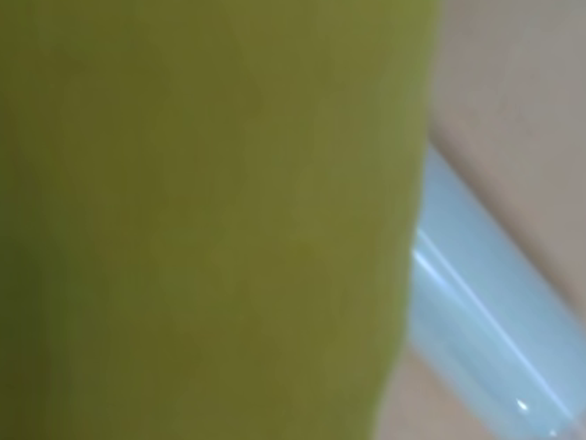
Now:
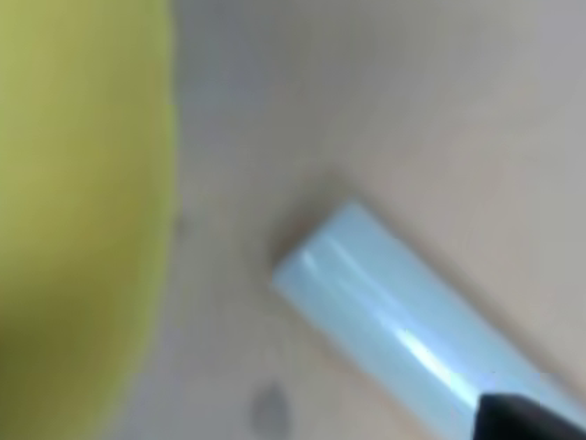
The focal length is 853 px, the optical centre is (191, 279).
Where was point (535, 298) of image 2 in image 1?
[523, 179]
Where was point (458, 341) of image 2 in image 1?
[433, 225]
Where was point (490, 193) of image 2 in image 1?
[488, 48]
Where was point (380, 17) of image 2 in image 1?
out of view
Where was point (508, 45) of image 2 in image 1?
out of view
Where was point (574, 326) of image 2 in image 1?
[562, 215]
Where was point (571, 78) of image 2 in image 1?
out of view
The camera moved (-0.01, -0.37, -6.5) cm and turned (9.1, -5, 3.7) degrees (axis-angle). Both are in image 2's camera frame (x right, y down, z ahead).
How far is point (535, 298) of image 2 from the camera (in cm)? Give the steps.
Match in image 1: (523, 179)
Lens distortion: small
Without the rotation = (523, 179) rotated by (-9.1, 5, -3.7) degrees = (606, 289)
Parallax in x = 606 - 535 = 71 px
Pixels from centre = 606 - 191 = 415 px
Depth = (focal length × move right - pixels from centre × move ahead) / parallax = (853 × (-0.01) - 415 × (-6.5)) / 71 = (-8.53 - (-2697.5)) / 71 = 2688.97 / 71 = 37.9 cm
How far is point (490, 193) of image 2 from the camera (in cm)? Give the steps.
Match in image 1: (488, 48)
Lens distortion: small
Without the rotation = (488, 48) rotated by (-9.1, 5, -3.7) degrees = (552, 162)
Parallax in x = 552 - 490 = 62 px
Pixels from centre = 552 - 191 = 361 px
Depth = (focal length × move right - pixels from centre × move ahead) / parallax = (853 × (-0.01) - 361 × (-6.5)) / 62 = (-8.53 - (-2346.5)) / 62 = 2337.97 / 62 = 37.7 cm
